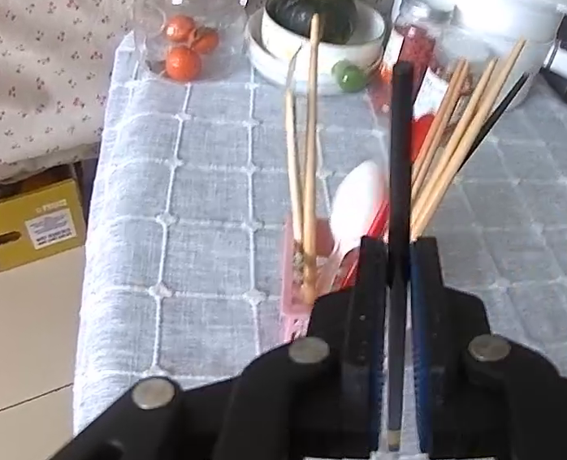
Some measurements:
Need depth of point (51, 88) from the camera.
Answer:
61.5 centimeters
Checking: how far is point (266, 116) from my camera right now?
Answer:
53.0 centimeters
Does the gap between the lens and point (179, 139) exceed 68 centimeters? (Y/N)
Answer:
N
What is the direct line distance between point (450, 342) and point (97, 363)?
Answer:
30.4 centimeters
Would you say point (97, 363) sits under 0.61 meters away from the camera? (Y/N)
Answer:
Y
